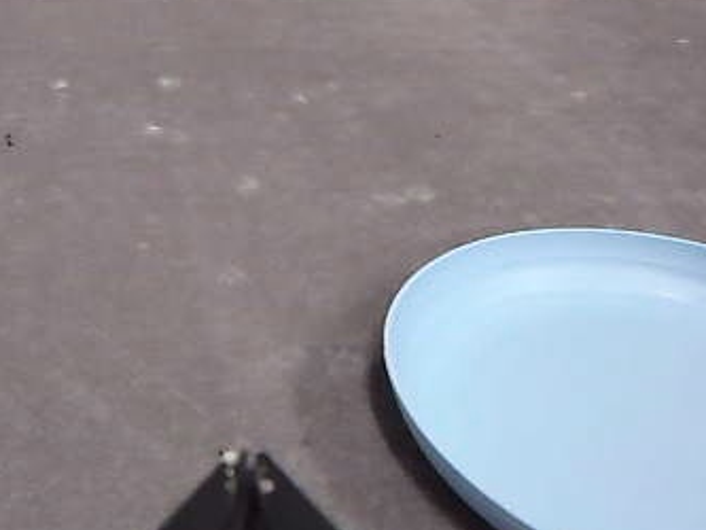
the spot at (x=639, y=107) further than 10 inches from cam Yes.
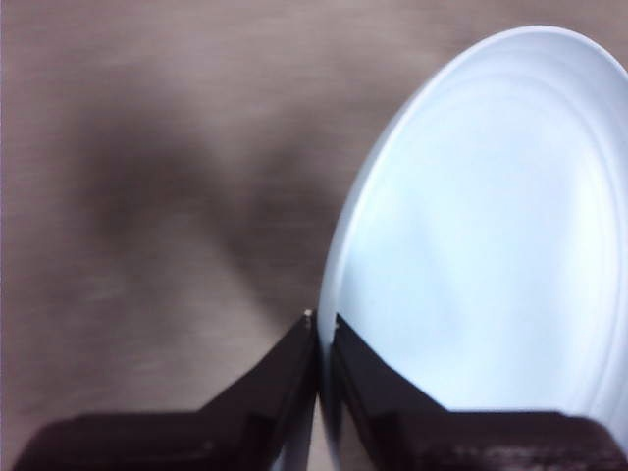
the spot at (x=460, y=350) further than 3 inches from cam Yes.
